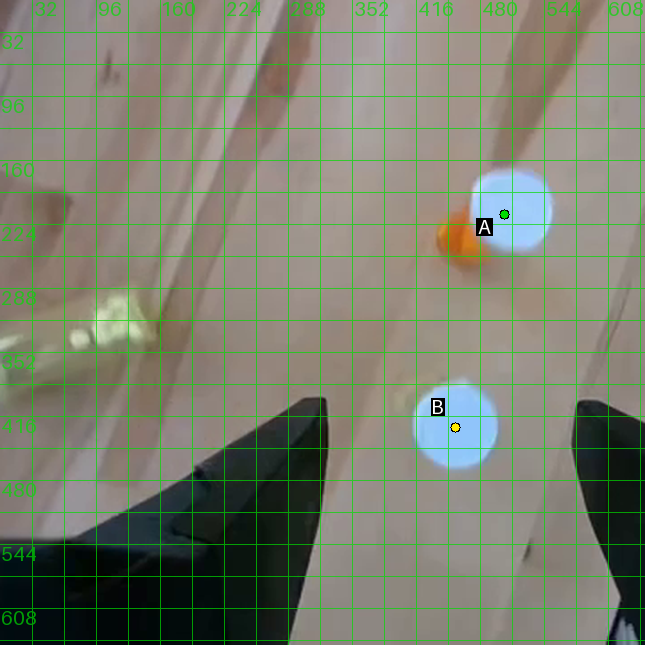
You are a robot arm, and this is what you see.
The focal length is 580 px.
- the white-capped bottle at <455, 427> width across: 2.8 cm
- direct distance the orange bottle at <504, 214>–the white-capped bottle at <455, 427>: 7.0 cm
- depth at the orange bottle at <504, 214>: 18.8 cm
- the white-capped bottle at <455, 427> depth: 18.3 cm
